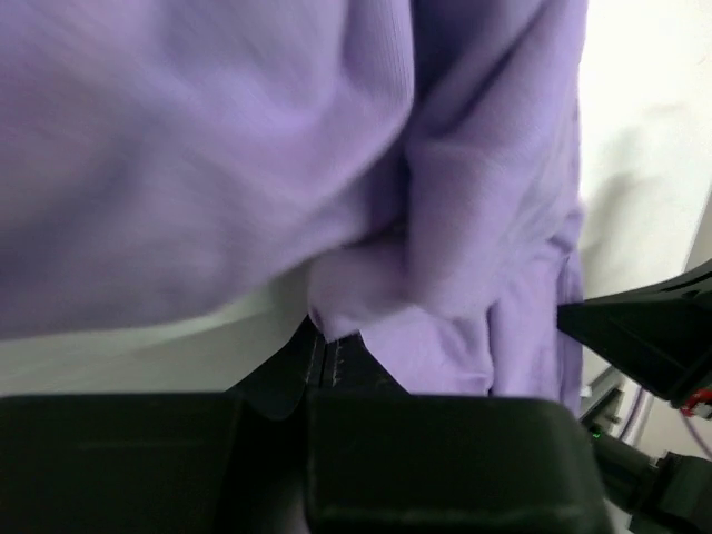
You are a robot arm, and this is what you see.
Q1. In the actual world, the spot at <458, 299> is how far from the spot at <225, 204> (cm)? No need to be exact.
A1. 7 cm

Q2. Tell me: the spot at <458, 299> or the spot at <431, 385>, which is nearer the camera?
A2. The spot at <458, 299>

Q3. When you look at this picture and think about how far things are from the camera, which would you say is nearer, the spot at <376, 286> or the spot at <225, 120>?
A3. The spot at <225, 120>

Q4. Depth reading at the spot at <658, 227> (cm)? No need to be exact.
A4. 43 cm

